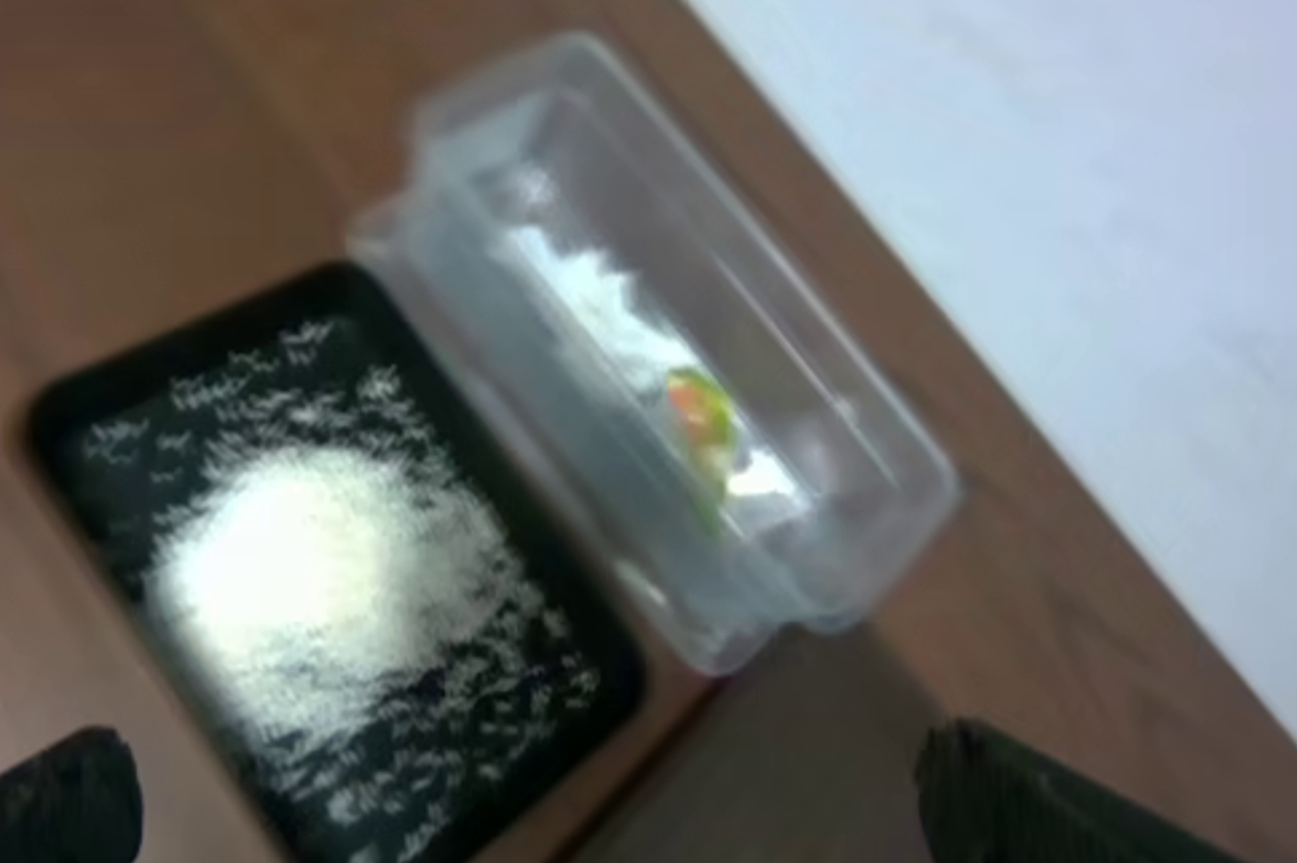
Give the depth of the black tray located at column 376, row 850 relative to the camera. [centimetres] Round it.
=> 39 centimetres
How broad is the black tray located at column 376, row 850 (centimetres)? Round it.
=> 20 centimetres
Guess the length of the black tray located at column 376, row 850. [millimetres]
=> 291 millimetres
